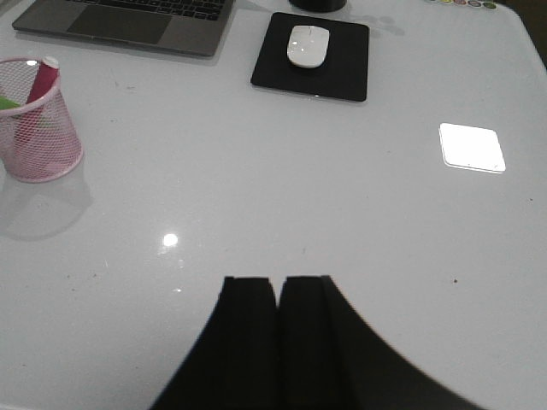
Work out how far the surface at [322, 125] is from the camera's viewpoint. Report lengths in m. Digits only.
0.550

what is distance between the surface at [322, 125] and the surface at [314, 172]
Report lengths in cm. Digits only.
8.5

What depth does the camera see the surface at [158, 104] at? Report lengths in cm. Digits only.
55.3

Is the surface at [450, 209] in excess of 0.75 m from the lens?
no

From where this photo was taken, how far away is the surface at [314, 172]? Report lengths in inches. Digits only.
19.5

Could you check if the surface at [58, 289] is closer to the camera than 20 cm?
no

